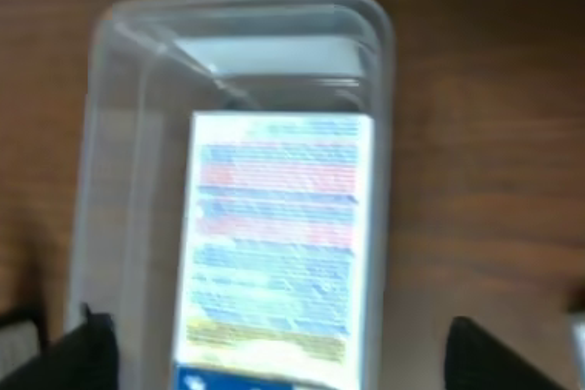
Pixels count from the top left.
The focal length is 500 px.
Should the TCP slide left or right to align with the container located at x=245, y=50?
left
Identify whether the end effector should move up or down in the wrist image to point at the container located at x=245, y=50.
up
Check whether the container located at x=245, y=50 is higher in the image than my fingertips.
yes
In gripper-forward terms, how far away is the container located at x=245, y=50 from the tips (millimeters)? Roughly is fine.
178 mm
